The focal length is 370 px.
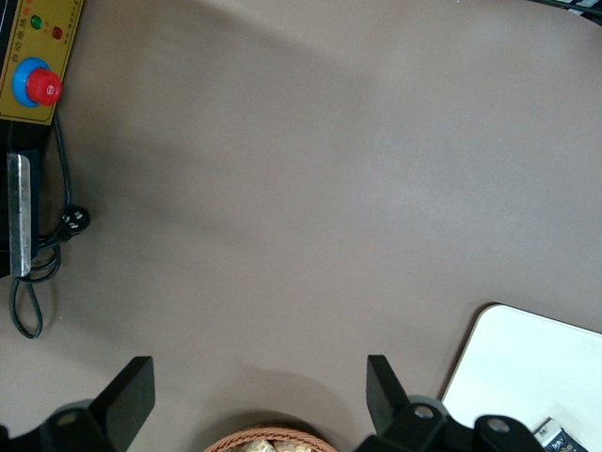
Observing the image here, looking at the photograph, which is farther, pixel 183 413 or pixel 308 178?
pixel 183 413

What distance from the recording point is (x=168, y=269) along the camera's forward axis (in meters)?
0.529

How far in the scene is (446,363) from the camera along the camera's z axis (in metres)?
0.543

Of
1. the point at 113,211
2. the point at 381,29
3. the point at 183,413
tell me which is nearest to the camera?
the point at 381,29

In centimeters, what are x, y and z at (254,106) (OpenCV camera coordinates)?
(-6.6, -16.6, 48.8)

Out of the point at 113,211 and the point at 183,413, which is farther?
the point at 183,413

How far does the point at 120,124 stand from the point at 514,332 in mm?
625

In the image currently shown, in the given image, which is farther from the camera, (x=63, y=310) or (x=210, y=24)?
(x=63, y=310)

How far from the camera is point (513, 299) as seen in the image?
0.520 meters

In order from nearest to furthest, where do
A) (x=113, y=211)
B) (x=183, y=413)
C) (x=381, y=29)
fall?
(x=381, y=29)
(x=113, y=211)
(x=183, y=413)

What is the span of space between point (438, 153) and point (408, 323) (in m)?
0.244

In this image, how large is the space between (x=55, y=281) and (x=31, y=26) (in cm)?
33.8

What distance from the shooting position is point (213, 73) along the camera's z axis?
0.482m

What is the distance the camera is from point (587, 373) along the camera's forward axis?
0.531m

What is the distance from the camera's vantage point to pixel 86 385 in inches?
22.81

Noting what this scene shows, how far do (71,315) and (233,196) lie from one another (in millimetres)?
314

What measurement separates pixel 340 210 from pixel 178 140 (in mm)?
242

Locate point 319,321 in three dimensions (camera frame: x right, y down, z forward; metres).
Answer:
(0.023, 0.133, 0.537)

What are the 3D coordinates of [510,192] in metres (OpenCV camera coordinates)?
(0.283, -0.053, 0.497)

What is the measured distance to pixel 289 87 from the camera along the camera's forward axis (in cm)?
48.2

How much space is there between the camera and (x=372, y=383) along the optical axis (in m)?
0.125

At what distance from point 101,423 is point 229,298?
0.440 meters

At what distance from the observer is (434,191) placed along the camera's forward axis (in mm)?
500
